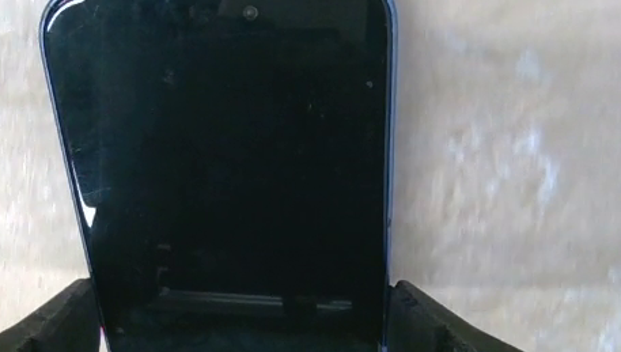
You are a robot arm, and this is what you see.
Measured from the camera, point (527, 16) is 13.4 centimeters away.
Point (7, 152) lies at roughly 13.9 centimeters from the camera.
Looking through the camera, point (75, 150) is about 12.5 centimeters away.
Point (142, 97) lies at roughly 12.2 centimeters from the camera.
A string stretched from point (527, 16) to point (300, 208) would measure 6.3 centimeters.
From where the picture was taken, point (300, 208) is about 13.2 centimeters away.
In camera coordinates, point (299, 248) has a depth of 13.5 centimeters.
